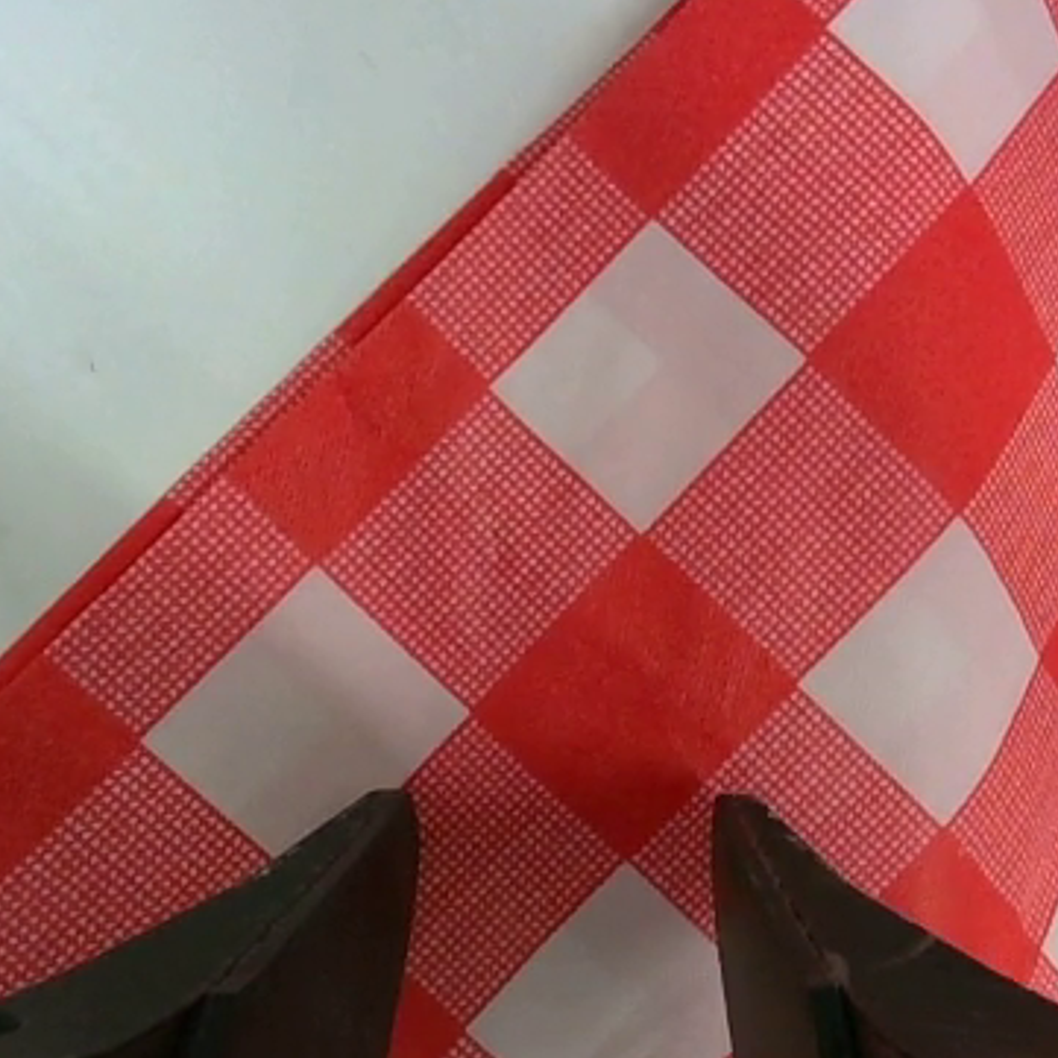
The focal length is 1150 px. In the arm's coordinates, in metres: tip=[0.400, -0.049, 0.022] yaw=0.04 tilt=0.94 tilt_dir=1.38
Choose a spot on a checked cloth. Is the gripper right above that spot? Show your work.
Checked cloth: at (851, 561)
Spot straight below the gripper: (577, 817)
Gap right in the image: about 0.036 m
Gap up in the image: about 0.034 m
Image right, in the arm's axes = (cos(yaw), sin(yaw)) = (cos(0.04), sin(0.04)) = (0.999, 0.040)
Image up, in the arm's axes = (-sin(yaw), cos(yaw)) = (-0.040, 0.999)
Move = gap right * image right + gap up * image up = 0.036 * (0.999, 0.040) + 0.034 * (-0.040, 0.999) = (0.035, 0.035) m
Goal = tip + move = (0.400, -0.049) + (0.035, 0.035) = (0.435, -0.014) m
Distance to move = sqrt(0.035^2 + 0.035^2) = 0.049 m
Lined up (within 0.02 m)? 0.049 >= 0.02, so no
